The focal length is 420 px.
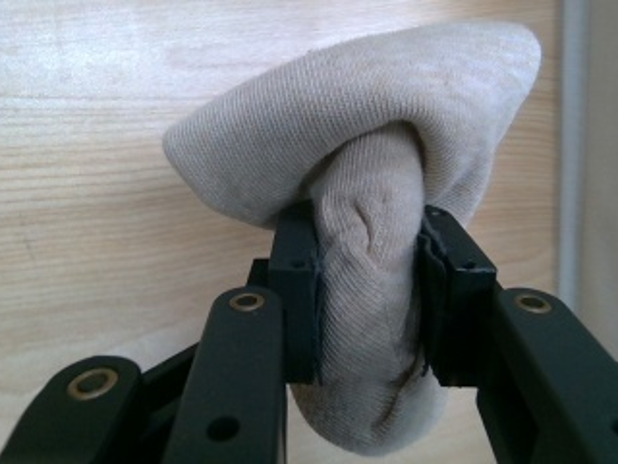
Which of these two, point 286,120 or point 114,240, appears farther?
point 114,240

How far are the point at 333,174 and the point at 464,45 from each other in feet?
0.136

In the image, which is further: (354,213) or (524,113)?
(524,113)

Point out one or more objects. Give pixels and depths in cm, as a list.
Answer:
- sock [365, 240]: 8.8 cm

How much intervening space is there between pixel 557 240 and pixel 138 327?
0.596 ft

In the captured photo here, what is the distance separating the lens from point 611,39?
0.173m

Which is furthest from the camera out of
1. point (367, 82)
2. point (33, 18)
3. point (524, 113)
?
point (524, 113)

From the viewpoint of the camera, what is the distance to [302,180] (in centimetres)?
9.9

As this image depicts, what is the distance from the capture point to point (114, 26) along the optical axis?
5.42 inches

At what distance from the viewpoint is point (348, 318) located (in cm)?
8.6

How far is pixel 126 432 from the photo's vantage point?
0.056 metres

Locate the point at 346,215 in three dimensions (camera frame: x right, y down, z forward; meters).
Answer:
(0.008, -0.004, 0.090)

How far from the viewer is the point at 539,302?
0.074 metres

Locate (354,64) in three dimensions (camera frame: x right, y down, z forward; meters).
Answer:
(0.009, -0.034, 0.085)

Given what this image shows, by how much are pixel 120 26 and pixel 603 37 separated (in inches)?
7.50

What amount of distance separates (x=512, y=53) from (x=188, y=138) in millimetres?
76

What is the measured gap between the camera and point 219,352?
0.062m

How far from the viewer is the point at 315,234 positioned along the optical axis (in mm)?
93
